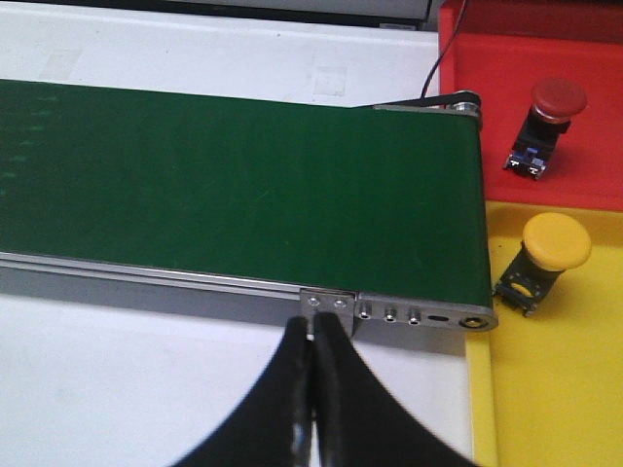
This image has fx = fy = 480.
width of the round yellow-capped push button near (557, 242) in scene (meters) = 0.037
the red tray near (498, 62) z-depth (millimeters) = 484
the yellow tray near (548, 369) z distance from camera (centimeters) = 31.9
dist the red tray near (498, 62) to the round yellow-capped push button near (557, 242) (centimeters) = 26.7
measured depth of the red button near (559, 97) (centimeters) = 34.7
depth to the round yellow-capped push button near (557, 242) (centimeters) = 28.4
